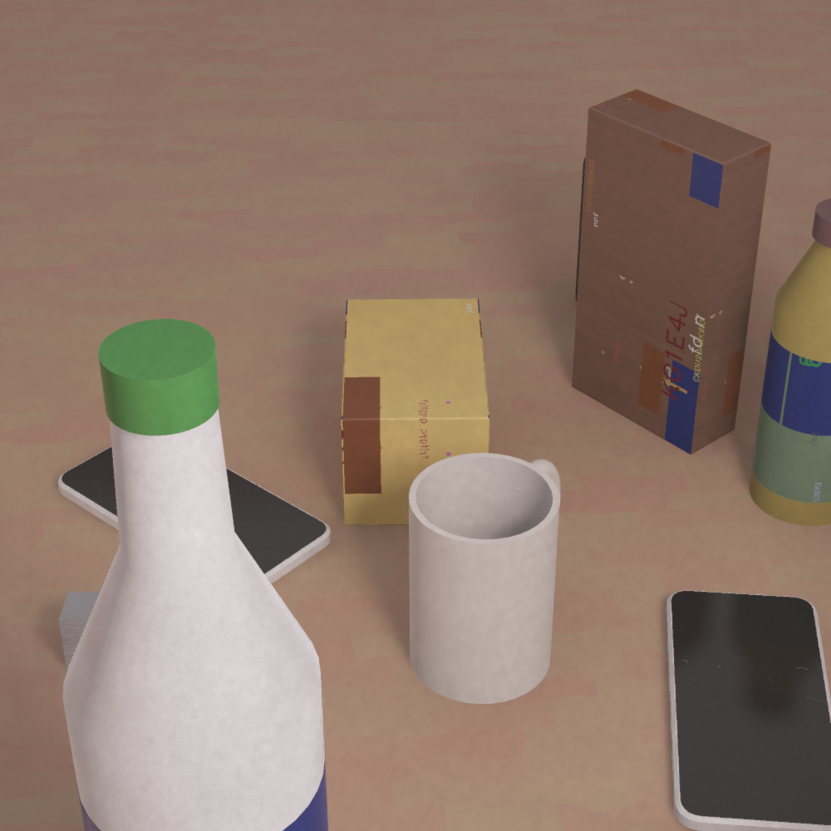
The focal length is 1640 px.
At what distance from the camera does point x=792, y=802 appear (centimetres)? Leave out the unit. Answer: 68.2
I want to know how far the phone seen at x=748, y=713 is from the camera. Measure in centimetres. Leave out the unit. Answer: 72.5
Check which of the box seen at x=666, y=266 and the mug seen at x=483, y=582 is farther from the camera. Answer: box
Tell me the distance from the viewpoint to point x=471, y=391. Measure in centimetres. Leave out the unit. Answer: 83.2
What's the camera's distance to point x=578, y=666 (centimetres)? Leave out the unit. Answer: 76.2
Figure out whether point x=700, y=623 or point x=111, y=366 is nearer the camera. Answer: point x=111, y=366
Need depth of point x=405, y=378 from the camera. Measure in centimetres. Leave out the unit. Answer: 84.3
